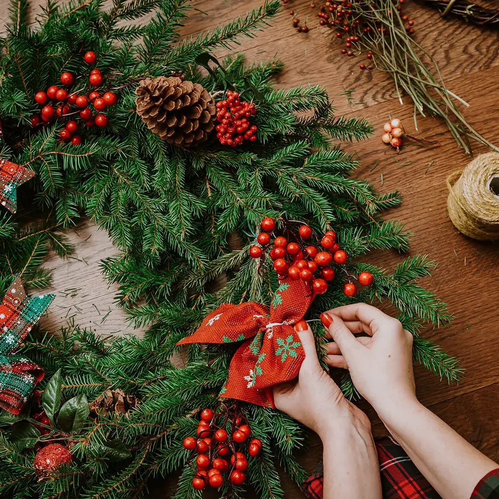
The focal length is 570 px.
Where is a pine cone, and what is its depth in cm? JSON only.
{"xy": [176, 109], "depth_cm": 59.8}
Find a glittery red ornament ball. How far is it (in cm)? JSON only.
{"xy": [51, 459], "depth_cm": 58.2}
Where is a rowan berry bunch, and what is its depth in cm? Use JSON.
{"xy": [306, 256], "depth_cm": 59.3}
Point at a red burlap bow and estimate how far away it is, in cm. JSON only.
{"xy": [262, 342], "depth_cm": 60.2}
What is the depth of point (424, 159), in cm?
71.2
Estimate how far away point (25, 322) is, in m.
0.630
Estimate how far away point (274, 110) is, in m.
0.641
